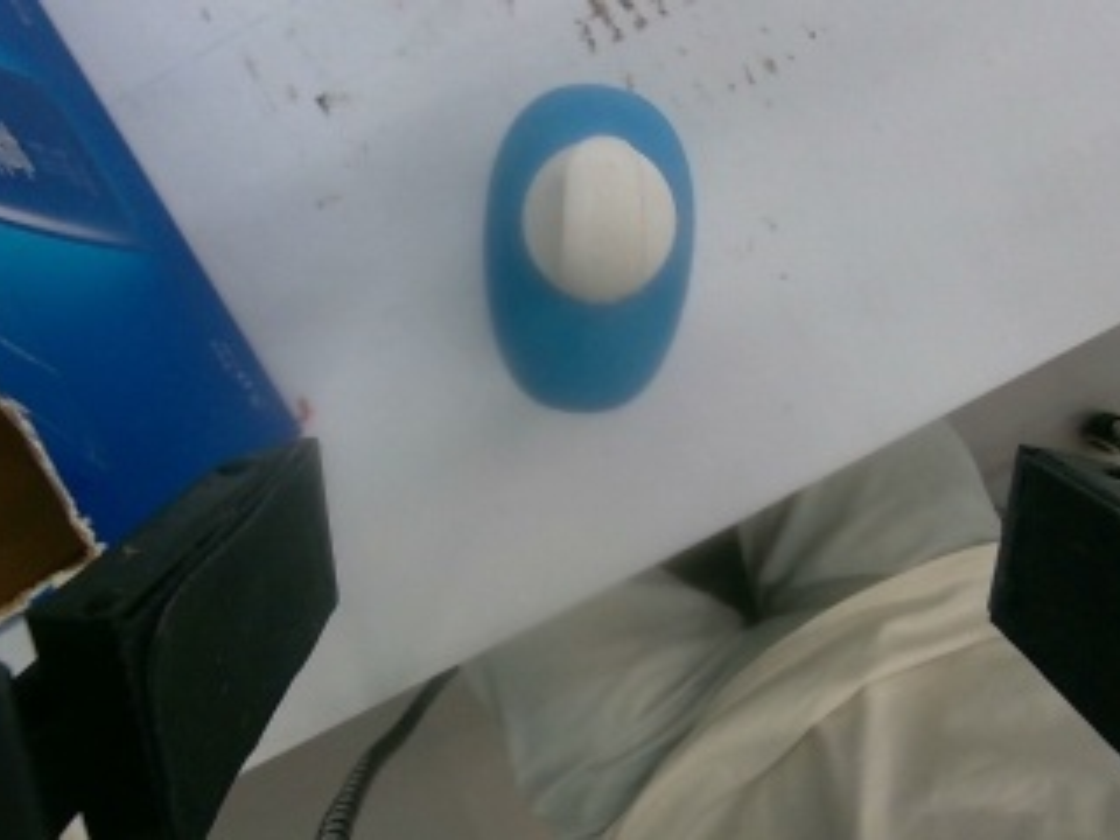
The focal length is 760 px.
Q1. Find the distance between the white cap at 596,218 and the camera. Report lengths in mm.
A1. 155

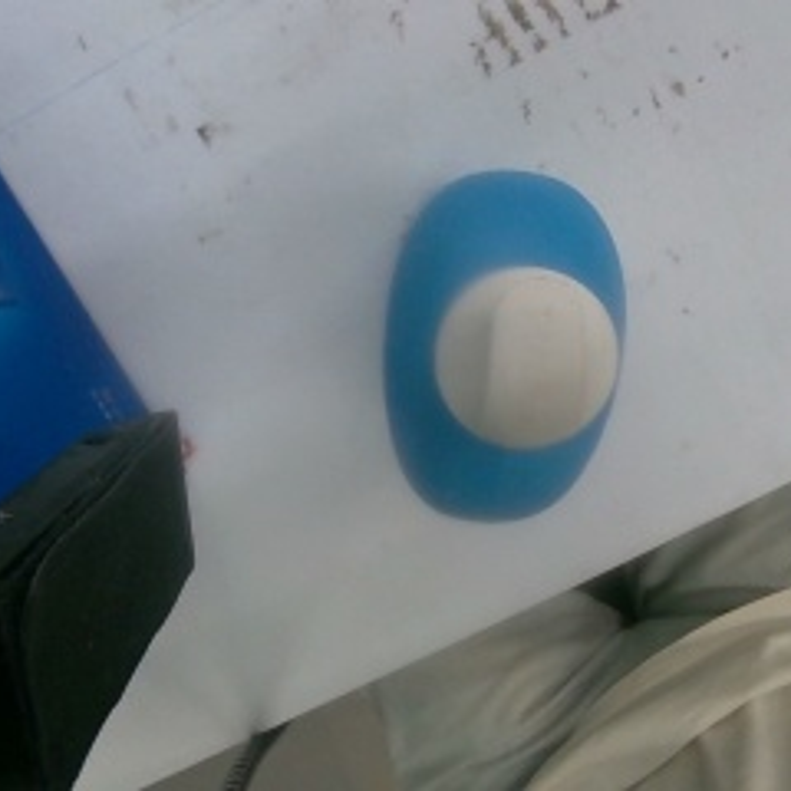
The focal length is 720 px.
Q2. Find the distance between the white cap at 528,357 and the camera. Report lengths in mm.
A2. 121

